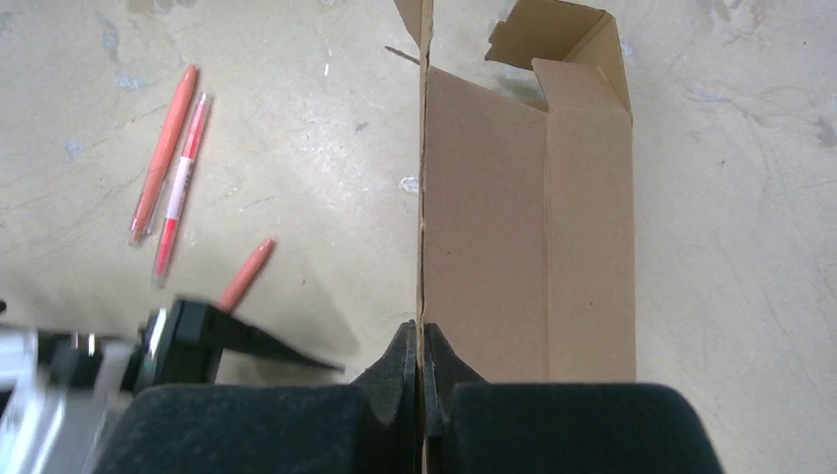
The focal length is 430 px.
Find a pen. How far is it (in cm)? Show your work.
Pixel: (201, 109)
Opposite edges: (155, 283), (204, 93)
Apparent span = sqrt((204 - 155)^2 + (283 - 93)^2) = 196 px
True span: about 15.4 cm
Distance = focal length * true span / apparent span = 430 * 15.4 / 196 = 33.8 cm
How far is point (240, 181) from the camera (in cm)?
33.3
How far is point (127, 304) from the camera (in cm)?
33.4
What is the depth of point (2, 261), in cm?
34.1
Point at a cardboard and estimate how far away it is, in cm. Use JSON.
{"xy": [527, 199], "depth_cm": 25.2}
